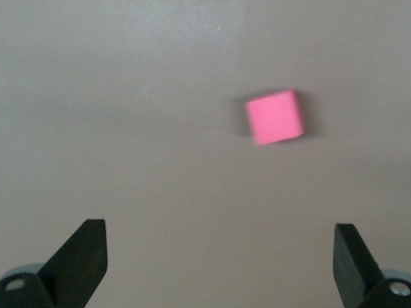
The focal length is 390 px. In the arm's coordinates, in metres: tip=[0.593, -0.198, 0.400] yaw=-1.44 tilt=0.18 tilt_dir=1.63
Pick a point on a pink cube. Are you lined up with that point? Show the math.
Pink cube: at (274, 117)
Going straight down, the gripper lands at: (286, 126)
Error right in the picture ≈ -0.015 m
Error up in the picture ≈ 0.011 m
Picture right, in the arm's axes = (cos(yaw), sin(yaw)) = (cos(-1.44), sin(-1.44)) = (0.130, -0.991)
Picture up, in the arm's axes = (-sin(yaw), cos(yaw)) = (0.991, 0.130)
Move = error right · picture right + error up · picture up = -0.015 · (0.130, -0.991) + 0.011 · (0.991, 0.130) = (0.009, 0.016) m
Goal = tip + move = (0.593, -0.198) + (0.009, 0.016) = (0.602, -0.182) m
Length of the move = √(0.009² + 0.016²) = 0.018 m
Lined up (within 0.02 m)? 0.018 < 0.02, so yes
